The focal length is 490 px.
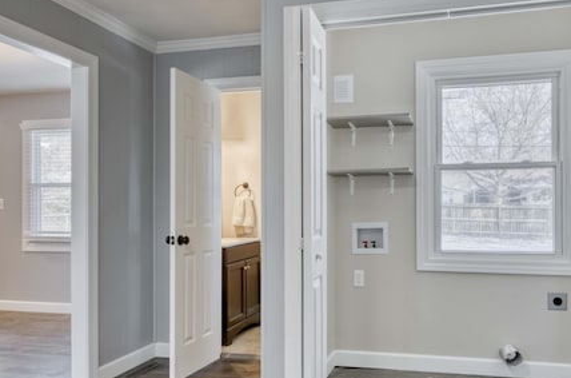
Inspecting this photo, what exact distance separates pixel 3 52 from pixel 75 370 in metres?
2.93

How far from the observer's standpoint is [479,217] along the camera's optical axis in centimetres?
345

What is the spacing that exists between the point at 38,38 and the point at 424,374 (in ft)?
10.9

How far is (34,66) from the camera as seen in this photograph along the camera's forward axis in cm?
513

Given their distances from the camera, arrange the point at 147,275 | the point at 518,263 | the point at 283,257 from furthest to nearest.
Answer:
the point at 147,275 > the point at 518,263 > the point at 283,257

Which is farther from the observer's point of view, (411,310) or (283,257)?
(411,310)

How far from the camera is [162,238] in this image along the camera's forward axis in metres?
4.20

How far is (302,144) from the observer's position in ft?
7.54

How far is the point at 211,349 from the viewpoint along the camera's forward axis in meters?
3.87

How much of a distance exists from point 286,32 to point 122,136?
6.45 feet

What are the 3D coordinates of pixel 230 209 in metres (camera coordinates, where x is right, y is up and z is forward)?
(-0.62, -0.23, 5.73)

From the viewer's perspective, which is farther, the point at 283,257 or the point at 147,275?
the point at 147,275

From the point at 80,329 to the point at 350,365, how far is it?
1.91m

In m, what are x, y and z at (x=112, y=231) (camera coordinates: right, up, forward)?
(-1.25, -0.32, 3.73)

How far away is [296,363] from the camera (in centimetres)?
226

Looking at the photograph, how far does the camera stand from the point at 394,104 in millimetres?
3618

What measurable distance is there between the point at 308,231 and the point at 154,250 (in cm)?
228

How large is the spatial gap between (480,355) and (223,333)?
2.17 metres

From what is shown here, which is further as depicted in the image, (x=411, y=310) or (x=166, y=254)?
(x=166, y=254)

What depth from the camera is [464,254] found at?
3425 mm

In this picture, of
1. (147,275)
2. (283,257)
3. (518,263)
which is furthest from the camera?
(147,275)

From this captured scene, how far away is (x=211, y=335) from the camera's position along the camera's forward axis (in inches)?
153

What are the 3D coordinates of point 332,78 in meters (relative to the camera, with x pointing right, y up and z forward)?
(0.37, 0.84, 3.75)
